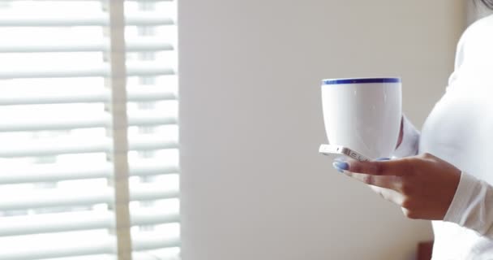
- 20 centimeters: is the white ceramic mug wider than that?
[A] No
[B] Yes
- [A]
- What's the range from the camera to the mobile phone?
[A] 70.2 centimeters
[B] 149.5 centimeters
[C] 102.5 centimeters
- [C]
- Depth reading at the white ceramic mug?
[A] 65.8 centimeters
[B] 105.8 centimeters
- [B]
